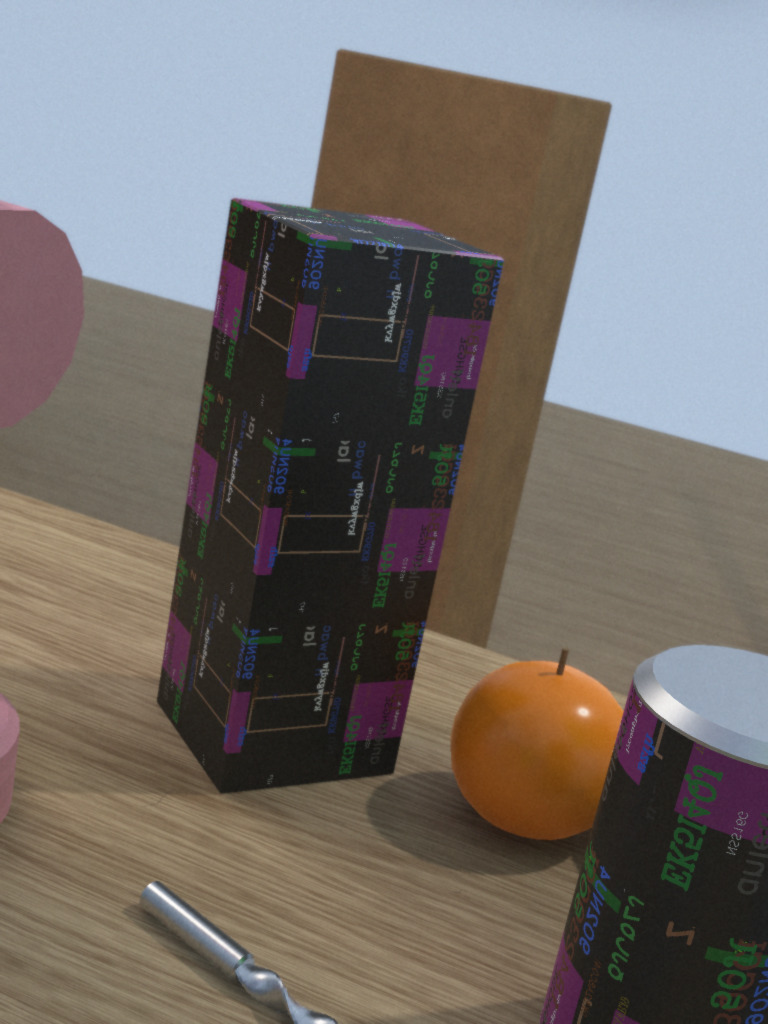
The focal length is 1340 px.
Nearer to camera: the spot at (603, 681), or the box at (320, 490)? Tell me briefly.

The box at (320, 490), it seems.

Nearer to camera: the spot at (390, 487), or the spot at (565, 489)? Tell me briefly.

The spot at (390, 487), it seems.

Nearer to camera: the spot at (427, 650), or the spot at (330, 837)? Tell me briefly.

The spot at (330, 837), it seems.

